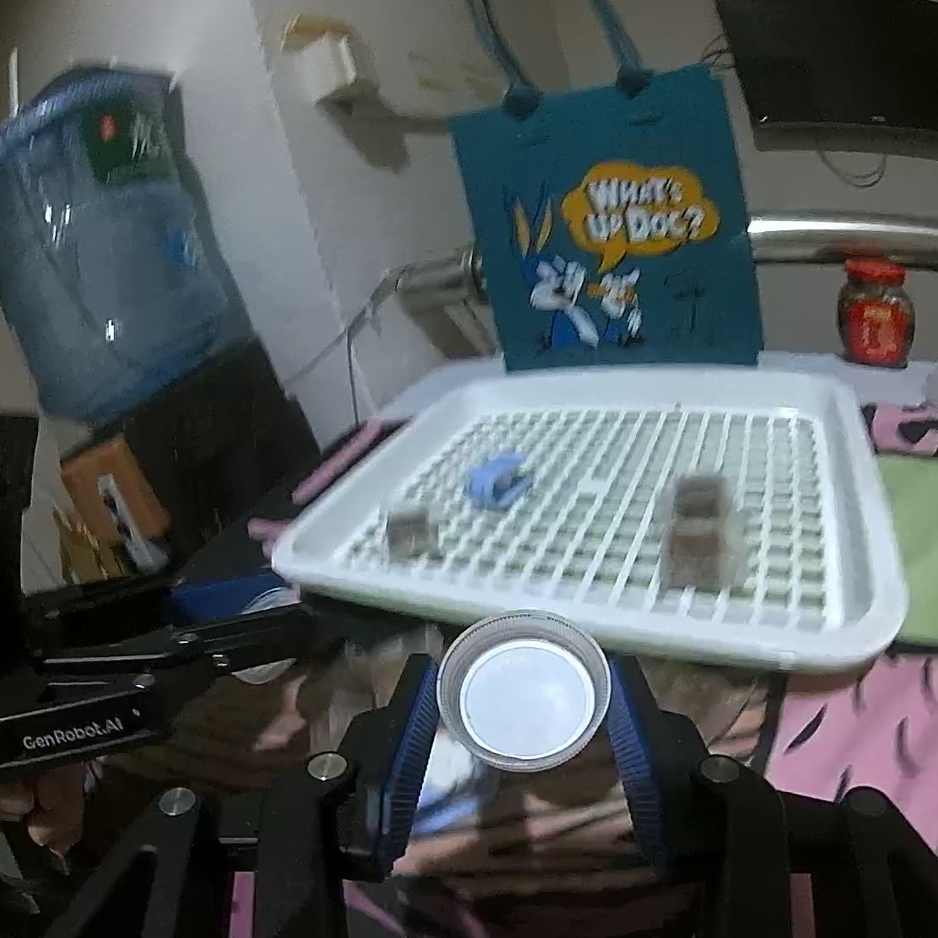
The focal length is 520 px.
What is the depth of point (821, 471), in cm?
26.2
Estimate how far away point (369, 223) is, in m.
0.537
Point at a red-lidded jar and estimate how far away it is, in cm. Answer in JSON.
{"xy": [873, 301], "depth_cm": 35.7}
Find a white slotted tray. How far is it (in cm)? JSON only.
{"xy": [606, 442], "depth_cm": 34.2}
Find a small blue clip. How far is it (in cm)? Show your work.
Position in the image: (498, 481)
Opposite edges: (487, 460), (508, 507)
Apparent size = sqrt((508 - 487)^2 + (507 - 460)^2) = 51 px
True size: about 3.0 cm
Depth = focal length * true size / apparent size = 520 * 3.0 / 51 = 30.6 cm
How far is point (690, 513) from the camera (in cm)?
24.3
